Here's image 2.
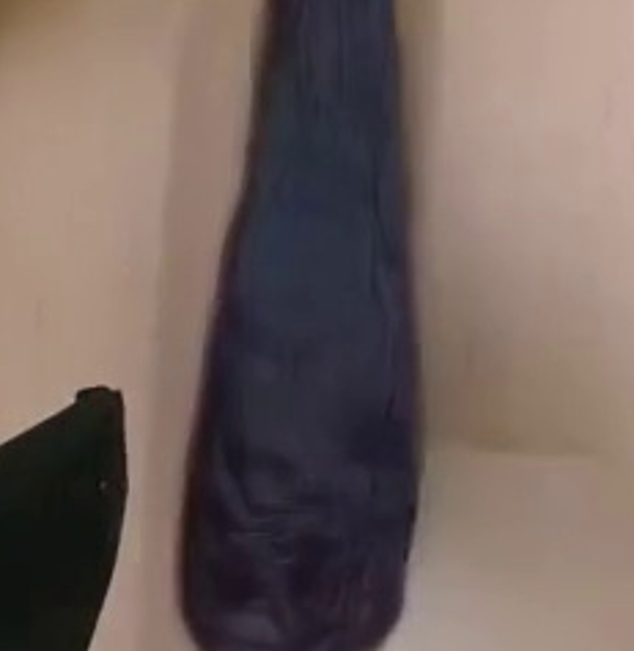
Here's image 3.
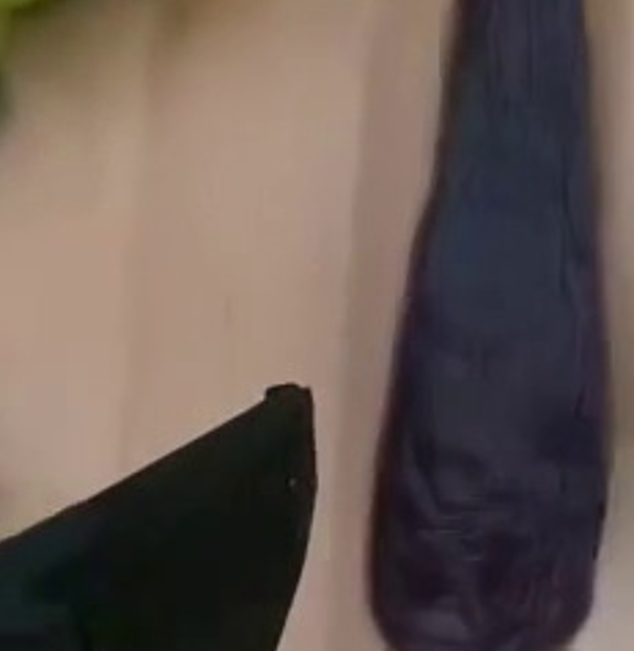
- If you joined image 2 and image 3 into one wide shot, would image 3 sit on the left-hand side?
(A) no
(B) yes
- B
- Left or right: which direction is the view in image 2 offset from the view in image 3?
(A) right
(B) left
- A
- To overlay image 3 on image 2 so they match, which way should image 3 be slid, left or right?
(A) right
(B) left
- B
